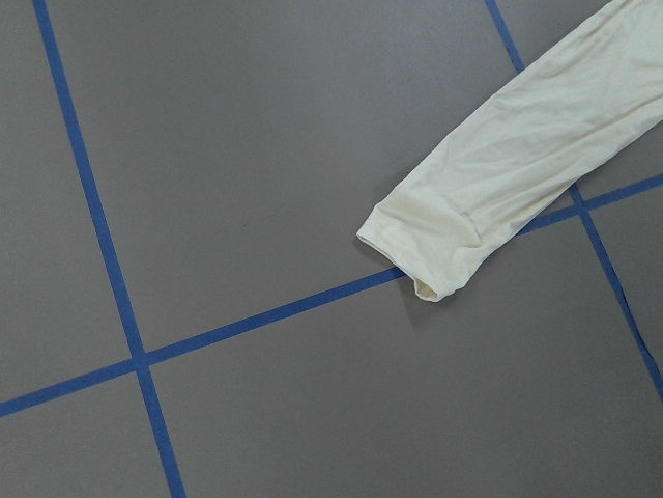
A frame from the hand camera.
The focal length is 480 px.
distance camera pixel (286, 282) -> About 392 millimetres.
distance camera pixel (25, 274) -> About 368 millimetres.
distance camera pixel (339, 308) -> About 393 millimetres.
